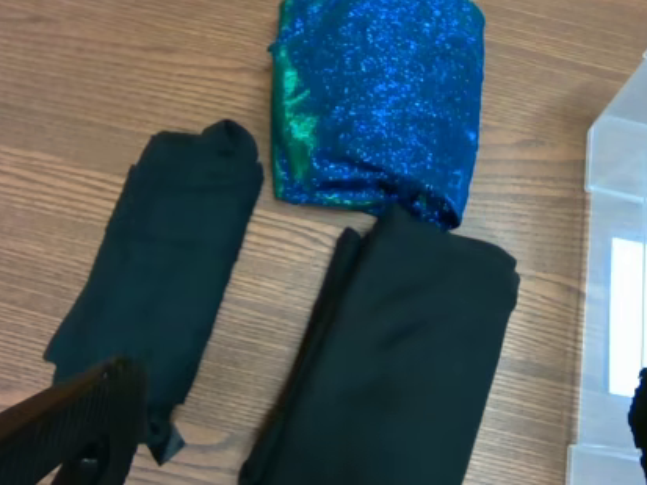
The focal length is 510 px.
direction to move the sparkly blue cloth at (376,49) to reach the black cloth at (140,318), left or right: left
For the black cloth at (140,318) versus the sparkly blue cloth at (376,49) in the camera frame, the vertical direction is down.
